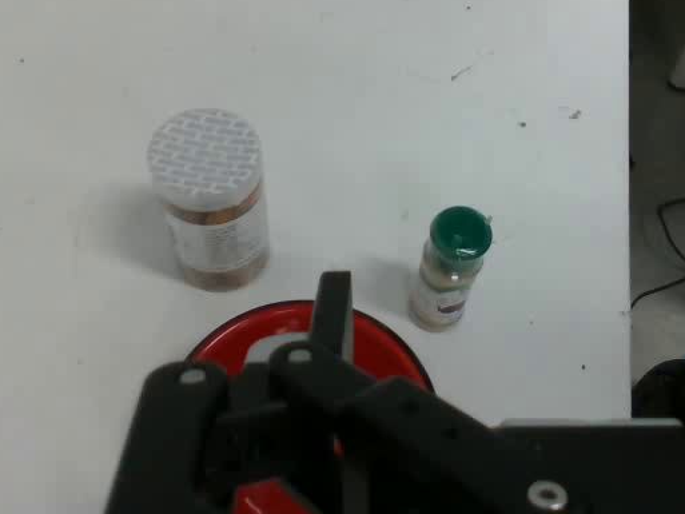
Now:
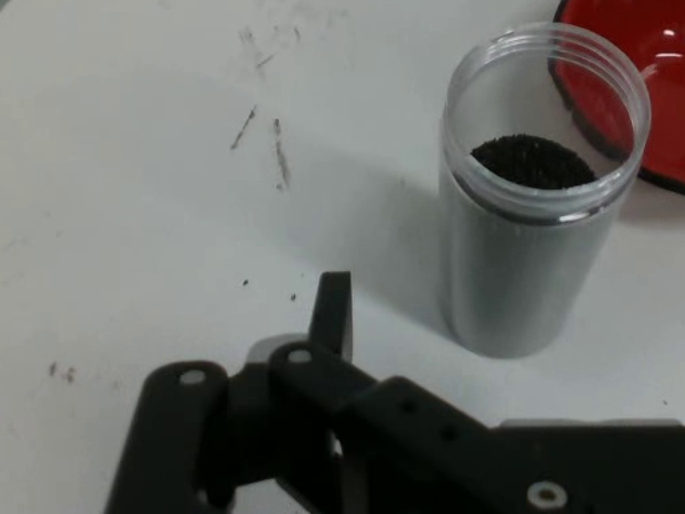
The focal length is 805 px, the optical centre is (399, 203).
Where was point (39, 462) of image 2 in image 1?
out of view
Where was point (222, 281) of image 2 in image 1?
out of view
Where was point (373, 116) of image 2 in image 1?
out of view
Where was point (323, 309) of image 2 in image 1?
on the gripper
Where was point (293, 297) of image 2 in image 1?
out of view
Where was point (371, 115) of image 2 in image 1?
out of view
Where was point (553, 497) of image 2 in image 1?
on the gripper
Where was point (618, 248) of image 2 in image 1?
out of view
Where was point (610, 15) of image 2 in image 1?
hidden
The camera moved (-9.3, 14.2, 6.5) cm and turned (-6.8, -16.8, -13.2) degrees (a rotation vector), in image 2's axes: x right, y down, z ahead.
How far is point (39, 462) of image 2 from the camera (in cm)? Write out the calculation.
In image 1: out of view, so can't triangulate
Depth by eye ≈ 37.5 cm
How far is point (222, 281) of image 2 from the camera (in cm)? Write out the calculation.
In image 1: out of view, so can't triangulate
Depth by eye ≈ 41.0 cm
